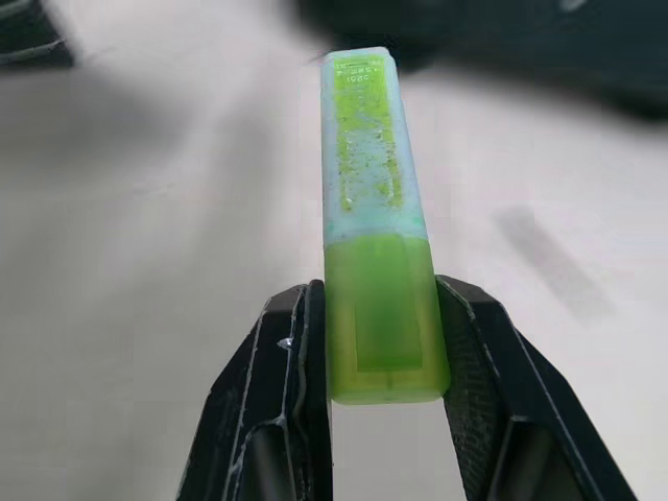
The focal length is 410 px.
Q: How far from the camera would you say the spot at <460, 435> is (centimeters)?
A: Roughly 7.4 cm.
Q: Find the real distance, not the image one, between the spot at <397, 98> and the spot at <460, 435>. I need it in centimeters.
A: Roughly 8.7 cm.
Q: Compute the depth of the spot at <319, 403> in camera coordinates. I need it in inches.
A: Roughly 2.5 in.
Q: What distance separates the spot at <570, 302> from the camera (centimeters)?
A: Roughly 19.0 cm.
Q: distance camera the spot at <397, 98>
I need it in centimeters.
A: Roughly 11.6 cm.
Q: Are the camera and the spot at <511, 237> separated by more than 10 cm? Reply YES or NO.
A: YES.
